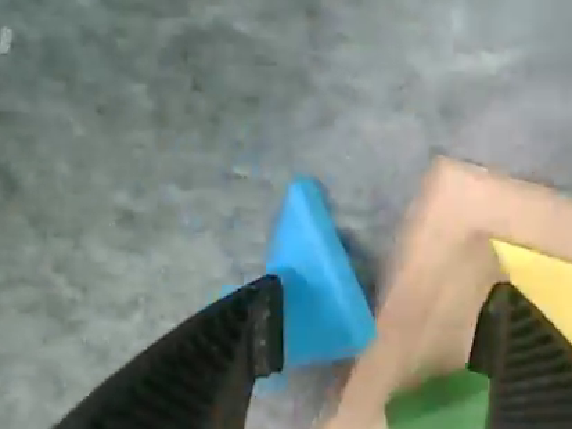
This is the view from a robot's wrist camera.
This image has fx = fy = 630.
- farther from camera: the spot at <556, 343> or the spot at <416, 205>? Return JSON.
- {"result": "spot at <416, 205>"}
- What is the depth value of the spot at <508, 137> (centimetres)? Return JSON.
- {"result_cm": 12}
- Taking 30 centimeters as the threshold, is the spot at <435, 269> beyond it from the camera? Return JSON.
- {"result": false}
- Please tell me the depth of the spot at <189, 170> as seen from the camera. Answer in centimetres. Return JSON.
- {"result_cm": 13}
- How far into the scene is the spot at <292, 245>, counting from the camera (centimetres)? Return JSON.
- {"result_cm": 13}
- Please report the distance between the lens and the spot at <531, 188>. Answer in centimetres. Return JSON.
- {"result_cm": 12}
- Say how far the spot at <292, 245> is from the spot at <531, 188>. Answer in centimetres. Return JSON.
- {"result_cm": 5}
